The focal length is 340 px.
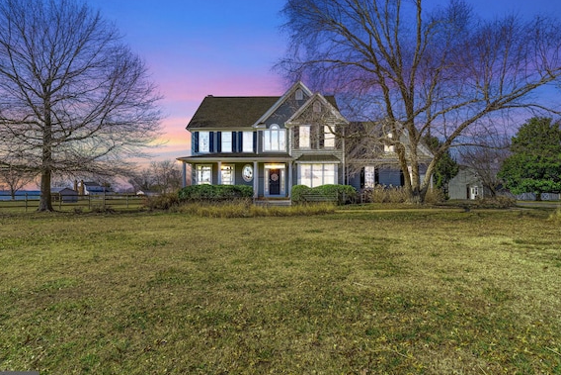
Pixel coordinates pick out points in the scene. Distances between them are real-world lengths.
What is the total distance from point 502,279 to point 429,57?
13.7m

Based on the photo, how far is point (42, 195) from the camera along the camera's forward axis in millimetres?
18207

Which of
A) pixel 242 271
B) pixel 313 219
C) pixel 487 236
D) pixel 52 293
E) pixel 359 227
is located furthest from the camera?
pixel 313 219

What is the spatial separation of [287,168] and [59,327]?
65.2ft

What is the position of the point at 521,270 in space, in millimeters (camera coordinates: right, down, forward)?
(3947, 1354, 5447)

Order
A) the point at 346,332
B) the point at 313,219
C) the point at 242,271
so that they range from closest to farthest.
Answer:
the point at 346,332 < the point at 242,271 < the point at 313,219

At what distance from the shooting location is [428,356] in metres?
2.78

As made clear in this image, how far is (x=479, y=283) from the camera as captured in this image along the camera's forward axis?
4.75m

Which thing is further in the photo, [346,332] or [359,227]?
[359,227]

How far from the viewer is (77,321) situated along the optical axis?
3.60 metres

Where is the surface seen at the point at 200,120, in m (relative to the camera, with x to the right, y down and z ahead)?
(-5.80, -4.91, 24.60)

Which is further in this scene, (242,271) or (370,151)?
(370,151)

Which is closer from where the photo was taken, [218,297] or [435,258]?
[218,297]

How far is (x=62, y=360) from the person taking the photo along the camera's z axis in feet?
9.28

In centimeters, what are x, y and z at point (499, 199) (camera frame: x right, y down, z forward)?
(1188, 64, 1807)

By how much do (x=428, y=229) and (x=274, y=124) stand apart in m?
14.9

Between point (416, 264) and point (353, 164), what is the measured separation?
1562 centimetres

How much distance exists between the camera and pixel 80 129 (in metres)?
17.2

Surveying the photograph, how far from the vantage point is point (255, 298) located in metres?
4.18

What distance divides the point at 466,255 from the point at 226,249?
4887 millimetres

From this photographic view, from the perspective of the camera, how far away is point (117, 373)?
2639mm

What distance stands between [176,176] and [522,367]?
5675 cm

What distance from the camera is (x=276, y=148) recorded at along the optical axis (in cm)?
2330
